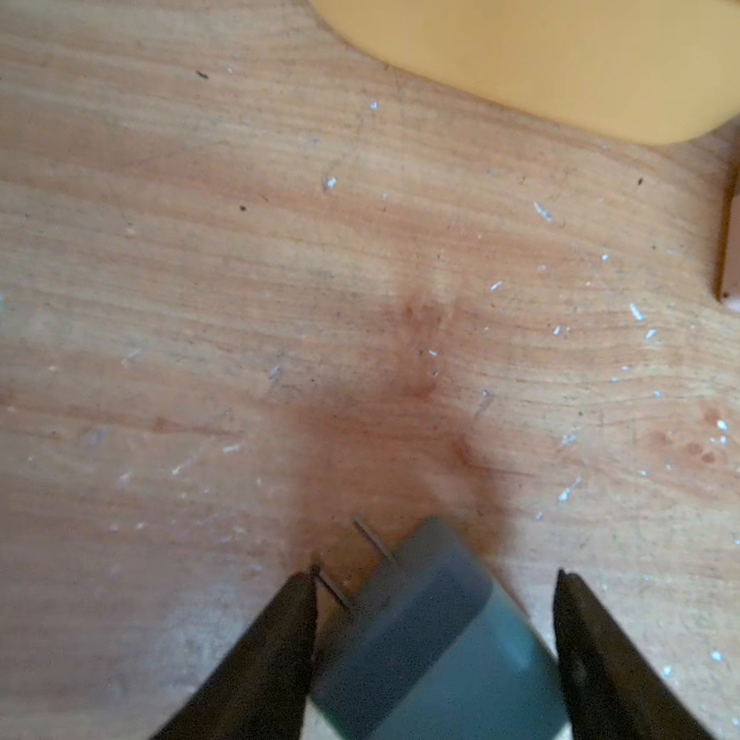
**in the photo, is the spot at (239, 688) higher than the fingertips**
no

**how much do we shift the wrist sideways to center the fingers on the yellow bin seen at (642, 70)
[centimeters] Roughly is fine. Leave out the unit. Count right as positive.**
+5

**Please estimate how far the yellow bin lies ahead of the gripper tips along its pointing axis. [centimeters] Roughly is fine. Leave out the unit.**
4

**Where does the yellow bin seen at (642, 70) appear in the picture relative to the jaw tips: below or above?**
above

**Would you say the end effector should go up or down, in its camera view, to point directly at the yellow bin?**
up

